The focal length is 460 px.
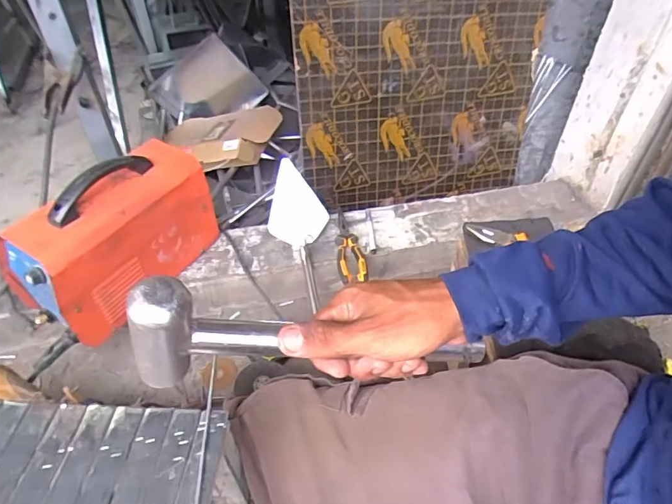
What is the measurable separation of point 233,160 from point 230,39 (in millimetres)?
659

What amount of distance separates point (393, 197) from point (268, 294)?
0.412 meters

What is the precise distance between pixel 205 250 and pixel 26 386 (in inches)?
14.56

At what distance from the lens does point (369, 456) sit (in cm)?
40.7

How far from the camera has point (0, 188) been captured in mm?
1646

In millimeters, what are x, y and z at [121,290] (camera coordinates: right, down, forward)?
(-359, 65, 783)

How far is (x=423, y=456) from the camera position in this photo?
38.3 cm

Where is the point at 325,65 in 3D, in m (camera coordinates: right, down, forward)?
(-0.020, -0.383, 0.946)

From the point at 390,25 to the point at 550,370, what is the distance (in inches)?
30.68

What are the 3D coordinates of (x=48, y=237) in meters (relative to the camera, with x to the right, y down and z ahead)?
(-0.429, -0.021, 0.699)

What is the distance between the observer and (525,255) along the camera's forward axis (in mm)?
327

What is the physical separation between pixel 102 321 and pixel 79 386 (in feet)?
0.560

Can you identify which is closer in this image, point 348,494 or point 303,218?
point 348,494

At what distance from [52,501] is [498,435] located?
14.05 inches

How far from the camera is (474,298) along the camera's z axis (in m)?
0.318

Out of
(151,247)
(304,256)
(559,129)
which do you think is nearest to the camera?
(151,247)

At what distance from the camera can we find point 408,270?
3.339 feet

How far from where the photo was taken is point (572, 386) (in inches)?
14.43

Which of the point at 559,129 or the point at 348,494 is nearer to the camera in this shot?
the point at 348,494

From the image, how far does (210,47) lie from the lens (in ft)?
4.720

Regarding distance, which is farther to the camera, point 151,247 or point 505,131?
point 505,131

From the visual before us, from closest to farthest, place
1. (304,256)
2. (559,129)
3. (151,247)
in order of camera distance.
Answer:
(151,247), (304,256), (559,129)

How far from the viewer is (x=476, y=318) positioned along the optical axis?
322 mm
